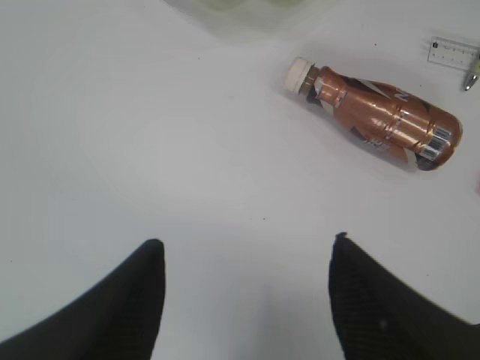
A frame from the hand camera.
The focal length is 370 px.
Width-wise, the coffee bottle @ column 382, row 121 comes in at 2 inches.
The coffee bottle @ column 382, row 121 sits 13 inches from the camera.
